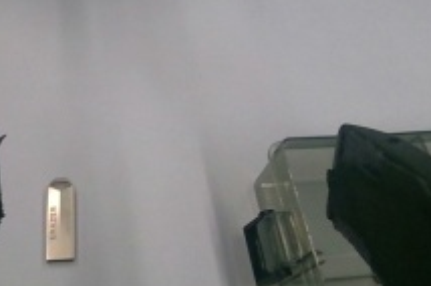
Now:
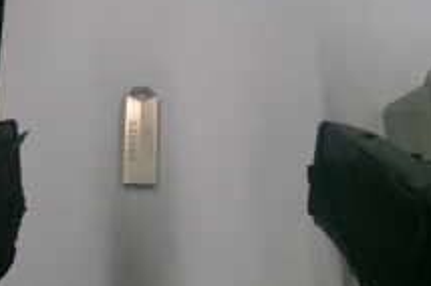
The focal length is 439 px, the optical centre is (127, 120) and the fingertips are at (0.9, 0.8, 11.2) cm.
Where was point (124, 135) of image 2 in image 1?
[46, 219]
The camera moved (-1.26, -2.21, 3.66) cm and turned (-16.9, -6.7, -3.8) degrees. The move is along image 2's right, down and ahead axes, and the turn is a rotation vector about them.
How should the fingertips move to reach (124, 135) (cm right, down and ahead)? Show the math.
Same point in image 1: (46, 219)
Lens distortion: small
Without the rotation = (46, 219) rotated by (16.9, 6.7, 3.8) degrees = (98, 84)
Disparity in y = 84 - 135 = -51 px
Pixels from centre = 84 - 120 = -36 px
Depth = (focal length * move down - pixels from centre * move ahead) / disparity = (439 * (-2.21) - (-36) * 3.66) / (-51) = (-970.19 - (-131.76)) / (-51) = -838.43 / (-51) = 16.4 cm
Right of the camera = (x - centre x) * depth / focal length = (124 - 127) * 16.4 / 439 = -0.1 cm
Down from the camera = (y - centre y) * depth / focal length = (135 - 120) * 16.4 / 439 = 0.6 cm
Offset = (right, down, depth) - fingertips = (-0.1, 0.6, 16.4) - (0.9, 0.8, 11.2) = (-1.0, -0.2, 5.2) cm
Is that point where the fingertips would close? no
